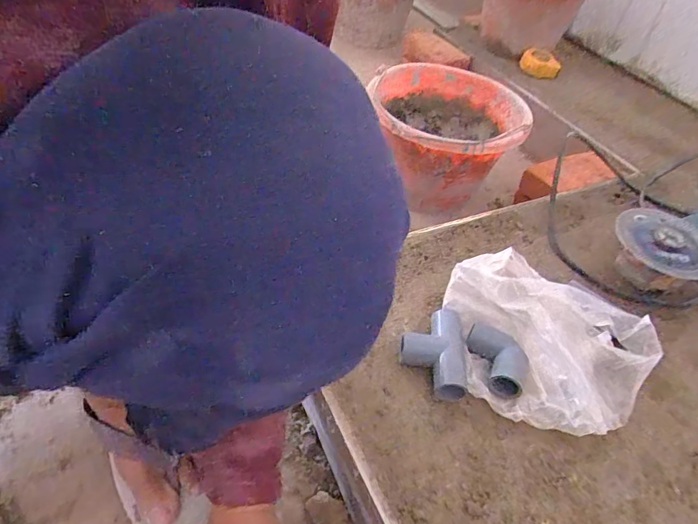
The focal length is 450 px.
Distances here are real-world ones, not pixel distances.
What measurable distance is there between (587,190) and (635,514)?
408mm

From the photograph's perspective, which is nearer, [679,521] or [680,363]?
[679,521]

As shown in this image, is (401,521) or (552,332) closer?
(401,521)

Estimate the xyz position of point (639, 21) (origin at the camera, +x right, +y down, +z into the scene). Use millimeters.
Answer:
(537, -445, 835)

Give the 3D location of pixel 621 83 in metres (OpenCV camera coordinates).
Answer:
(0.488, -0.319, 0.809)

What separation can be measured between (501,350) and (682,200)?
431mm

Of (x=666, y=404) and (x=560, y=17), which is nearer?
(x=666, y=404)

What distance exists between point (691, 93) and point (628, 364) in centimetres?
61.1

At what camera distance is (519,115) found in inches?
25.08

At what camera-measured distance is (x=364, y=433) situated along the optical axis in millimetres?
368

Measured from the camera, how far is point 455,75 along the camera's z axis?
74.9cm

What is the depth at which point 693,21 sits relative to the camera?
0.754m

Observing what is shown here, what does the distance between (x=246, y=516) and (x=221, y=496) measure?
0.023m

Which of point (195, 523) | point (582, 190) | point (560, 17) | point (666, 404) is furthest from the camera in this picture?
point (560, 17)

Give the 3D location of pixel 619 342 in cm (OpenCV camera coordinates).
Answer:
(25.2, 7.5, 42.0)

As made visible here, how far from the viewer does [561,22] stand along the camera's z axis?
0.841 m

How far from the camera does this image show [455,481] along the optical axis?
34.9 centimetres

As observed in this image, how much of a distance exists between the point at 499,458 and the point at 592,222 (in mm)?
330

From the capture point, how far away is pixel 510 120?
65.3 cm

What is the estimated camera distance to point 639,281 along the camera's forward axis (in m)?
0.461

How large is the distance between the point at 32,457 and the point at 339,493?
283 millimetres

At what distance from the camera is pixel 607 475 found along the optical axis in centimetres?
36.1

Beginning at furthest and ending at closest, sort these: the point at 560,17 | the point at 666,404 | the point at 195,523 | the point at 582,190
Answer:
1. the point at 560,17
2. the point at 582,190
3. the point at 666,404
4. the point at 195,523
